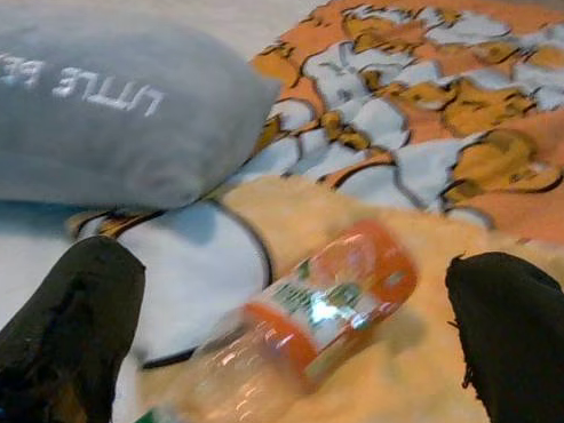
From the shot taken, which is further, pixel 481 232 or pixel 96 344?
pixel 481 232

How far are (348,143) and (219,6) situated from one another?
56.7cm

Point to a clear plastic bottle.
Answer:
(325, 304)

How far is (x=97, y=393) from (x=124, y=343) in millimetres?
14

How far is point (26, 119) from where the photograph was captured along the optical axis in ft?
1.01

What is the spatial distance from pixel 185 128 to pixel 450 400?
0.724ft

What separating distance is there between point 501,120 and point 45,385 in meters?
0.58

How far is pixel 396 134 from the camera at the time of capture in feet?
1.64

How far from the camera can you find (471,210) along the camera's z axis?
1.315 ft

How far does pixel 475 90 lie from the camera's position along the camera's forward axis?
1.991ft

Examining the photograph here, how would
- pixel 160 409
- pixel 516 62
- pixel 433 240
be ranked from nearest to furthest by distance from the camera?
pixel 160 409 < pixel 433 240 < pixel 516 62

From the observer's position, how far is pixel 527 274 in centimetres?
8.6

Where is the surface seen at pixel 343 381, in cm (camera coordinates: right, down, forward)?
(3.2, 8.8, 23.8)

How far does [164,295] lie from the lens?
28.3 centimetres

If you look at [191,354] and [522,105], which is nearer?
[191,354]

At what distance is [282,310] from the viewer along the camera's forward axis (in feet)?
0.78

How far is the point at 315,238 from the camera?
11.83 inches

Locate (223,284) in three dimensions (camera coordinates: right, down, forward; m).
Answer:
(-0.036, 0.045, 0.283)
